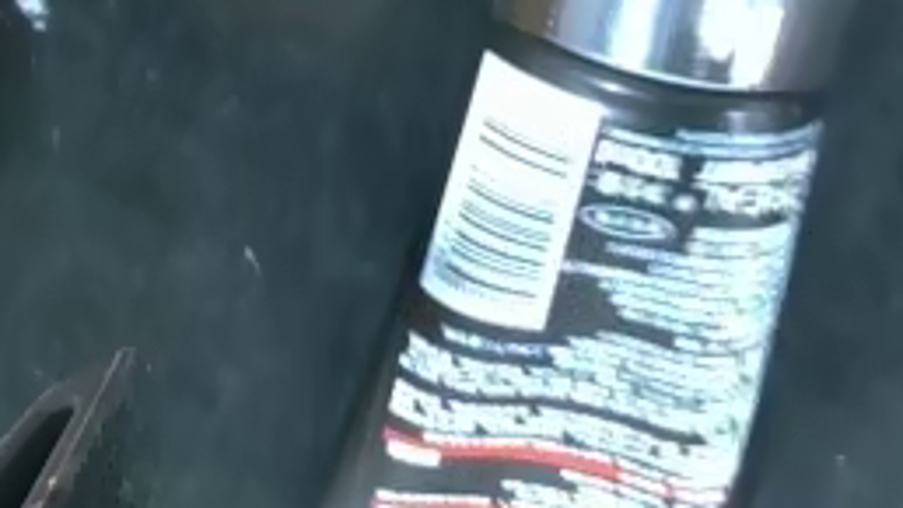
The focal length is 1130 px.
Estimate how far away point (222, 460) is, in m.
0.202
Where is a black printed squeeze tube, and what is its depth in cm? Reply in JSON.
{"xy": [554, 422], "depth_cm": 17.9}
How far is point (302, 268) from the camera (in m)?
0.191
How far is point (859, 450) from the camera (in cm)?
20.0
